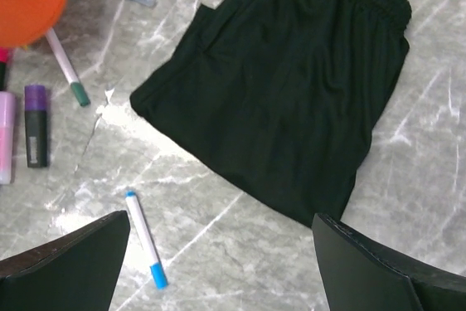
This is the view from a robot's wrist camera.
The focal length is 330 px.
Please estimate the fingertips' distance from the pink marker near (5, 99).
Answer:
401 mm
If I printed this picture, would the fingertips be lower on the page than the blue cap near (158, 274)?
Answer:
no
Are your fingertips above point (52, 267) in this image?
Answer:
yes
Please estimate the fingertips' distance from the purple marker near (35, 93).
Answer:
377 mm
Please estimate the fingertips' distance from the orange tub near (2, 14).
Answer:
315 mm
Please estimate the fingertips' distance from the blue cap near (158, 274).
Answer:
271 mm
